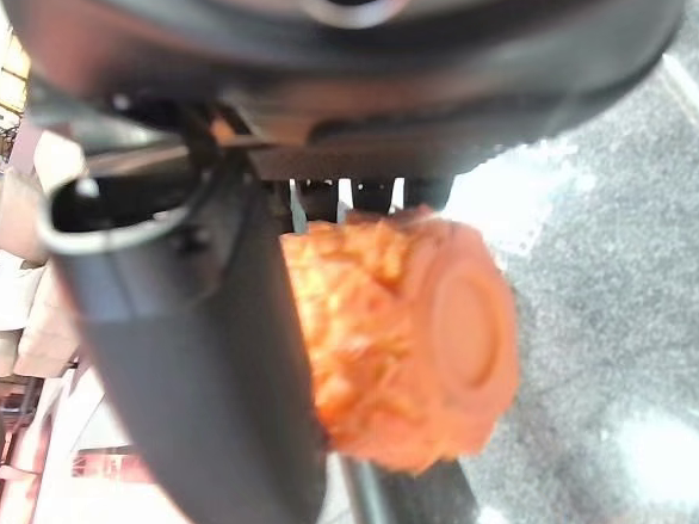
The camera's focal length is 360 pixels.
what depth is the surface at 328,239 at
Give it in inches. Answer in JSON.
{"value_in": 4.4}
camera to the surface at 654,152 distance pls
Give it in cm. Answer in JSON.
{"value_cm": 29.0}
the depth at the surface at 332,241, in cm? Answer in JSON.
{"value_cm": 11.0}
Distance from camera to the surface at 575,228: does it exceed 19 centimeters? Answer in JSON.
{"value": true}
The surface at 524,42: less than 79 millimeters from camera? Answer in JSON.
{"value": true}
